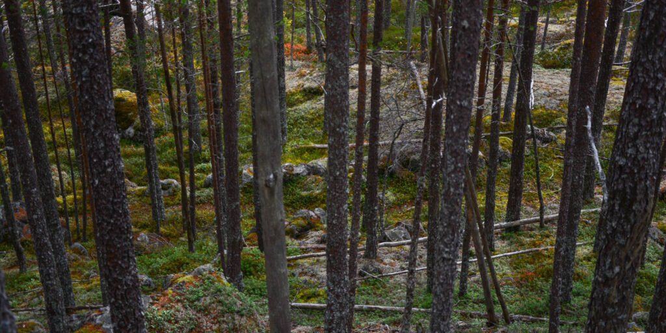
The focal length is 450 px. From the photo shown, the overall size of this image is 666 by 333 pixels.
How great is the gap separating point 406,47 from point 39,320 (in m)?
31.2

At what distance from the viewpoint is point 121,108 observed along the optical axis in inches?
1229

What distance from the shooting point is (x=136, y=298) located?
6.68 meters

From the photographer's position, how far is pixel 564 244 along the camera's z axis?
38.3ft

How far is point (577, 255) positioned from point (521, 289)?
3.09 m

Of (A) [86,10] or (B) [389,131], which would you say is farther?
(B) [389,131]

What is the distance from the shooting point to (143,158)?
2866 centimetres

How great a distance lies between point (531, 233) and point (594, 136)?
4233 millimetres

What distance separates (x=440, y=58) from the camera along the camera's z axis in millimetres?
8695

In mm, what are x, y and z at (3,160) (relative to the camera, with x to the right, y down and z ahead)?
(-20447, -384, 28188)

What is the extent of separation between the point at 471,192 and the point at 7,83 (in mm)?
9975

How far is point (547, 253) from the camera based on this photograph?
615 inches

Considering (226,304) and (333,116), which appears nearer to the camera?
(333,116)

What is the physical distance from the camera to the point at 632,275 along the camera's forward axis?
5.87 meters

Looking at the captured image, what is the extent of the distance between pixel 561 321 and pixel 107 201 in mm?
10980

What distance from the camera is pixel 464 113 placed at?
21.7 ft

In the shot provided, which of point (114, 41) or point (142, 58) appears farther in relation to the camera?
point (114, 41)

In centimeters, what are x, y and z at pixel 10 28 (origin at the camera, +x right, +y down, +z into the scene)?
(-685, -294, 965)

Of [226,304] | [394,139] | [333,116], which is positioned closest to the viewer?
[333,116]

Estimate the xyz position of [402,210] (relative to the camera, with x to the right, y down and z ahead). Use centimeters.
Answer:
(332, 208, 2155)

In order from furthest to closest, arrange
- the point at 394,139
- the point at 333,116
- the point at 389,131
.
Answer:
1. the point at 389,131
2. the point at 394,139
3. the point at 333,116

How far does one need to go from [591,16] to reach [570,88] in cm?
182

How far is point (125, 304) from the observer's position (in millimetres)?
6598
